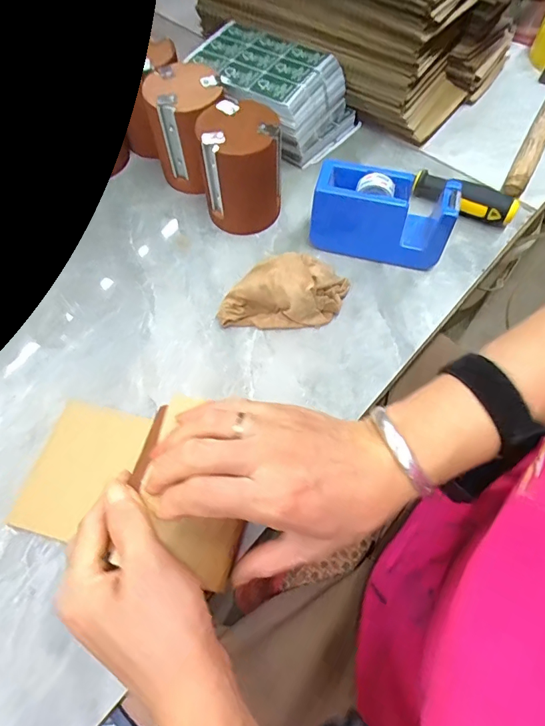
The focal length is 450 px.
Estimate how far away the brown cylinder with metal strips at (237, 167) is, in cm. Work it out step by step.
Opposite edges: (240, 100), (240, 235)
True span ≈ 13.4 cm
Span in the image = 235 − 100 = 135 px
Distance = focal length × true span / span in the image = 450 × 13.4 / 135 = 44.7 cm
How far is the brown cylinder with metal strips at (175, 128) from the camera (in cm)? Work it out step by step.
Opposite edges: (202, 64), (179, 192)
True span ≈ 13.6 cm
Span in the image = √((202 − 179)² + (192 − 64)²) = 130 px
Distance = focal length × true span / span in the image = 450 × 13.6 / 130 = 47.1 cm
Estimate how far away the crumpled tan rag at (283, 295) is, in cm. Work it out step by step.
Opposite edges: (226, 295), (346, 294)
True span ≈ 11.1 cm
Span in the image = √((346 − 226)² + (295 − 294)²) = 120 px
Distance = focal length × true span / span in the image = 450 × 11.1 / 120 = 41.6 cm
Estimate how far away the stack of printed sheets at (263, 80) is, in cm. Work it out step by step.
Opposite edges: (224, 24), (343, 142)
True span ≈ 19.3 cm
Span in the image = √((343 − 224)² + (142 − 24)²) = 168 px
Distance = focal length × true span / span in the image = 450 × 19.3 / 168 = 51.7 cm
